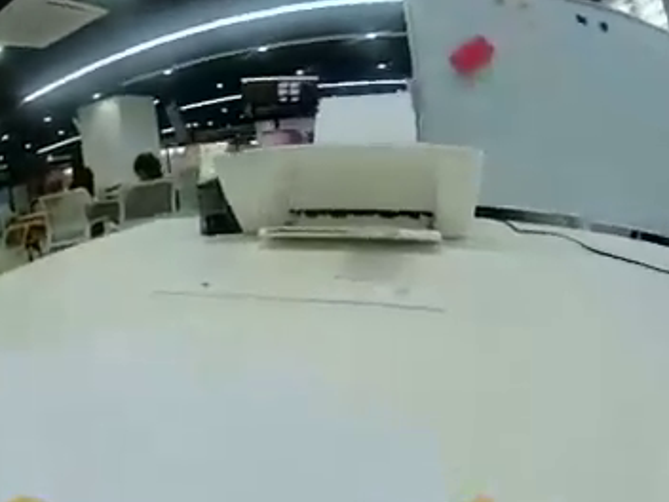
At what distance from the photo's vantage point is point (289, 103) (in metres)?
2.937

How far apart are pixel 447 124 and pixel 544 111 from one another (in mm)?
251

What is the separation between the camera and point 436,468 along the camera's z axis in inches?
5.61

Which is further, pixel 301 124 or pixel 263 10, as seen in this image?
pixel 263 10

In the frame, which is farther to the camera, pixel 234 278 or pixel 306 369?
pixel 234 278

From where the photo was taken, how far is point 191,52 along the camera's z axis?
14.569 ft

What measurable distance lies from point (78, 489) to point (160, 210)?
111.70 inches

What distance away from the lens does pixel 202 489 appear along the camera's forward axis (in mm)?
127

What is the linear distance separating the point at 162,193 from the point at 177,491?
9.275ft

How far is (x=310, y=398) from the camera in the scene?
0.195 m

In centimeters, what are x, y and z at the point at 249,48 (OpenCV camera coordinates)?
(-93.8, -269.6, 470.9)

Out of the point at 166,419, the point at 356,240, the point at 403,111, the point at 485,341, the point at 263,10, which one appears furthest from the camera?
the point at 263,10

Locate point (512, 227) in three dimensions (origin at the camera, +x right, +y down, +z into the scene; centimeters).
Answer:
(35.0, -6.0, 73.5)

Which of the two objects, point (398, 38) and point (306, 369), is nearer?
point (306, 369)

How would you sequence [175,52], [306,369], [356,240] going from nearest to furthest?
[306,369], [356,240], [175,52]

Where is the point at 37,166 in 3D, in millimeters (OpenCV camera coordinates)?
(-3845, -1371, 4251)

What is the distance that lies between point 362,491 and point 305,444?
1.49 inches

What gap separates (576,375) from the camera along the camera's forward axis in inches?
8.29

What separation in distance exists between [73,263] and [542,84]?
41.59 inches

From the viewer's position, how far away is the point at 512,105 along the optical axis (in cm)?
83.3

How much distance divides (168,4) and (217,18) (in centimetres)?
58.7

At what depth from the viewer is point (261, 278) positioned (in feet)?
1.361

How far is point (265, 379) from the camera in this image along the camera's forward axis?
212mm
